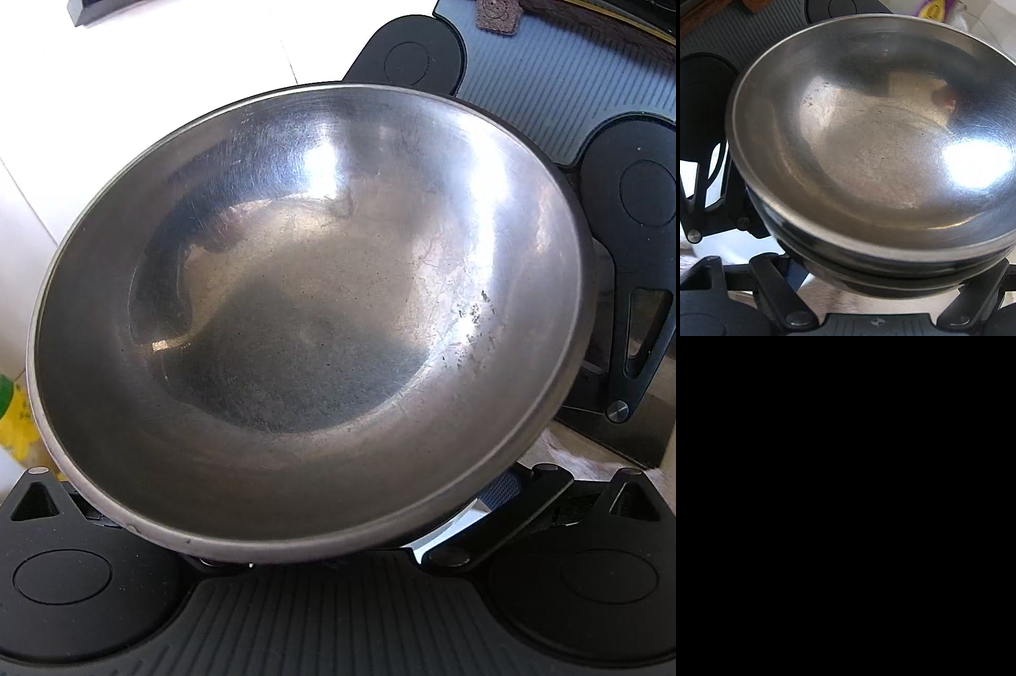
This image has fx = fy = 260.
Can you tell how far the spot at pixel x=809, y=101 is from the camera? Roughly is fine. Spell it out. -> twelve centimetres
the depth at the spot at pixel x=951, y=162? Roughly is fine. Spell it out. -> eleven centimetres
Give me the range from the camera to the spot at pixel x=962, y=301. Roughly is fine. Spell it out. -> six centimetres
